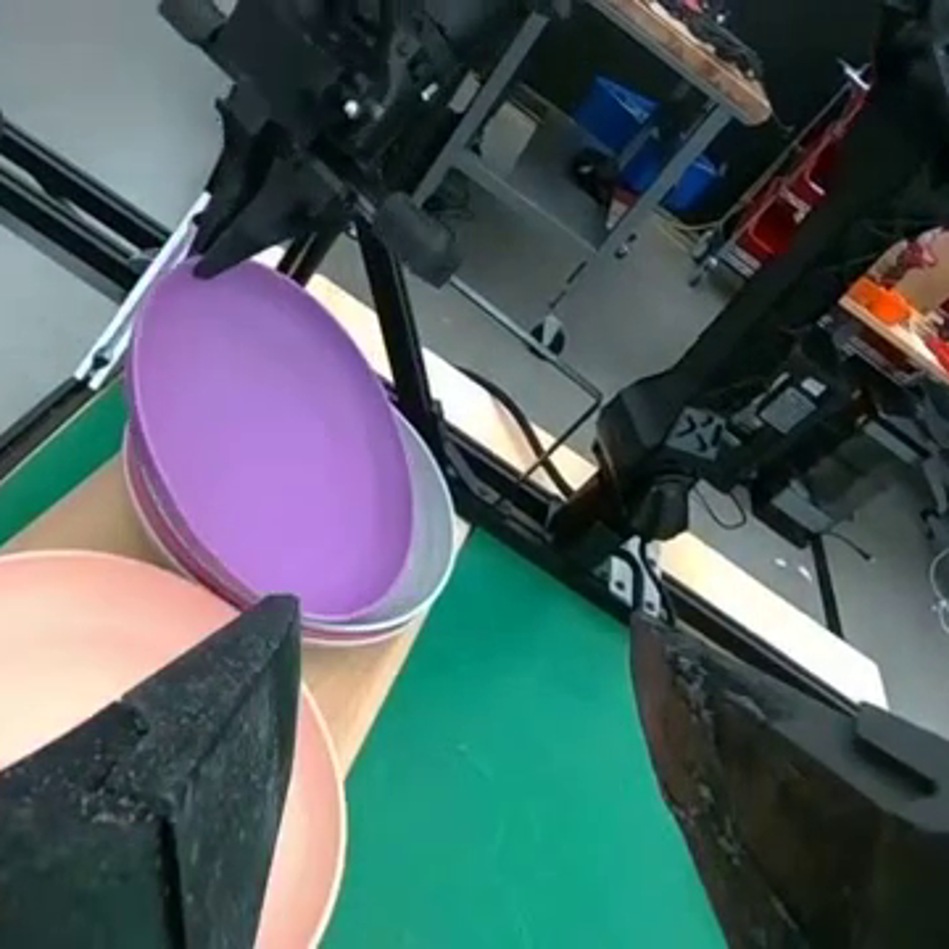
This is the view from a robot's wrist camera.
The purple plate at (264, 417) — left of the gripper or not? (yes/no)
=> Yes
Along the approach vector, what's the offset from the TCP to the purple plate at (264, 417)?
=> 357 mm
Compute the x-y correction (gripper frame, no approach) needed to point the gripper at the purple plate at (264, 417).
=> Left by 71 mm and down by 77 mm
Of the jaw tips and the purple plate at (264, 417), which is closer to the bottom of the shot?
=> The jaw tips
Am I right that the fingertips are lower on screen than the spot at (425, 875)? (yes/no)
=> No
